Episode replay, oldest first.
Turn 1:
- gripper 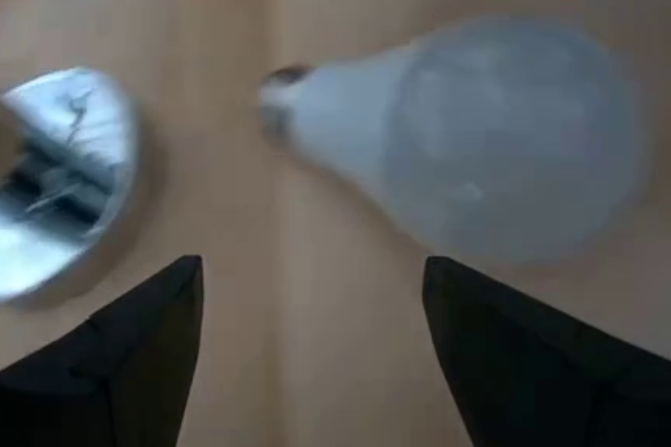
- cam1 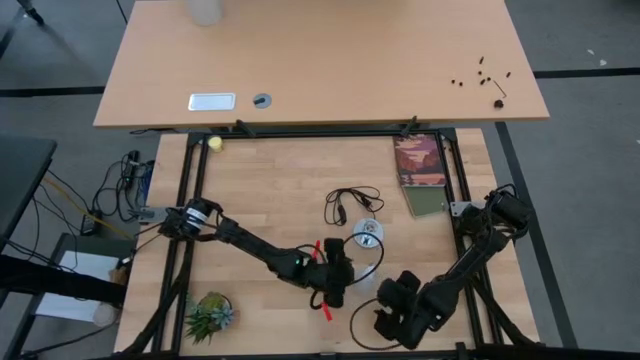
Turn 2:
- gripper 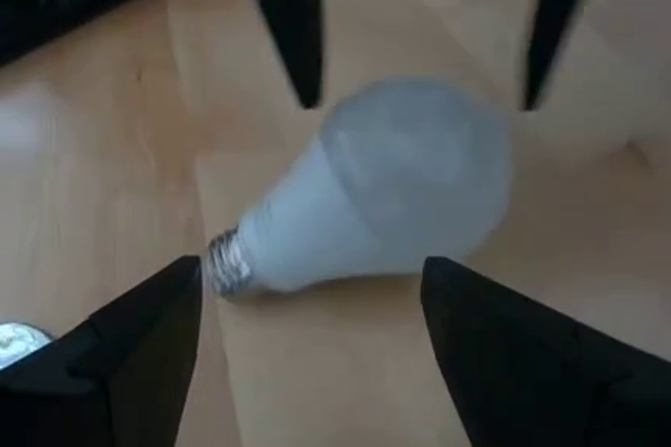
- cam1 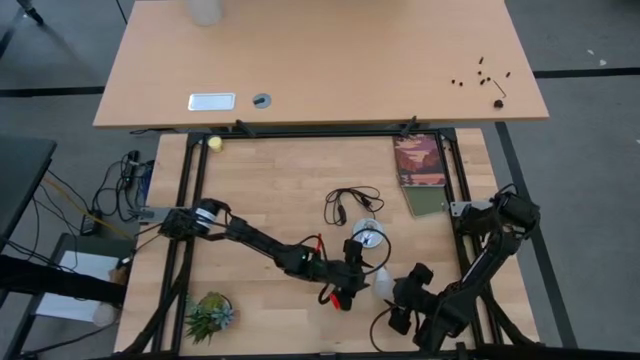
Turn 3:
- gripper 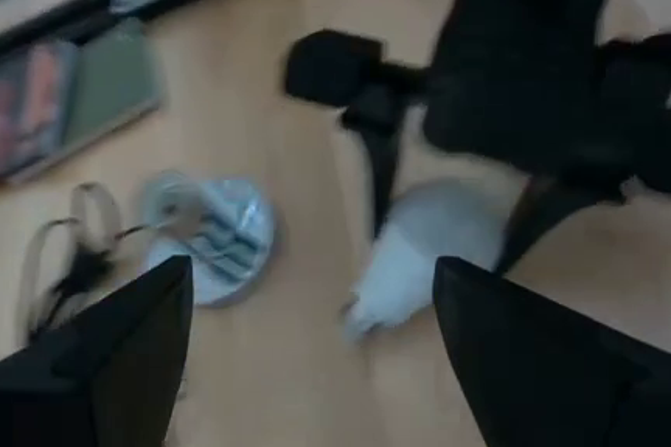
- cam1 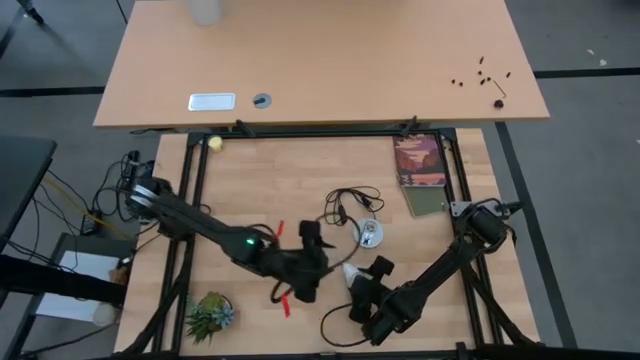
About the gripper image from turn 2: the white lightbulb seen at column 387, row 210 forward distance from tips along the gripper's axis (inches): 1.6
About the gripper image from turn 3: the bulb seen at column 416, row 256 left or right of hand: right
